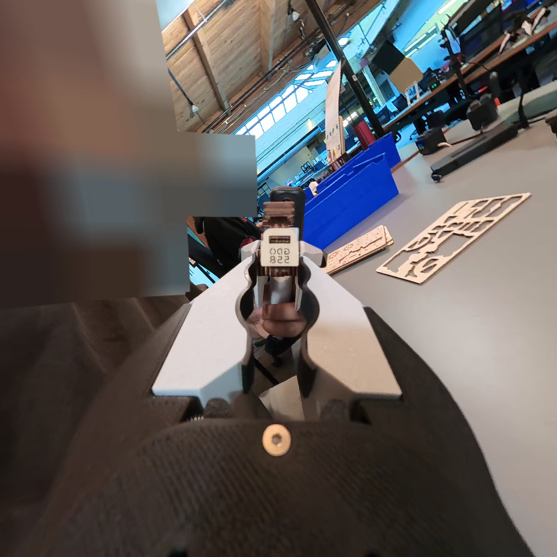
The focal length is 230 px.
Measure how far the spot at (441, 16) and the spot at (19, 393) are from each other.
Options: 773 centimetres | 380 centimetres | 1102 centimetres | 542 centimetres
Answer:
773 centimetres
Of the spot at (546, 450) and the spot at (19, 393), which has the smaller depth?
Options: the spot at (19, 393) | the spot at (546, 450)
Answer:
the spot at (546, 450)
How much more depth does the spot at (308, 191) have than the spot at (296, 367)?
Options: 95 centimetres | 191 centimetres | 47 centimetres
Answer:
95 centimetres
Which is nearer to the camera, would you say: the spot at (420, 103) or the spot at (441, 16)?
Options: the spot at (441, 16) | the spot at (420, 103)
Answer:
the spot at (420, 103)
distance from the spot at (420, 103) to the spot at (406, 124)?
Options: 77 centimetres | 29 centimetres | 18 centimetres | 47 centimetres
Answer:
47 centimetres
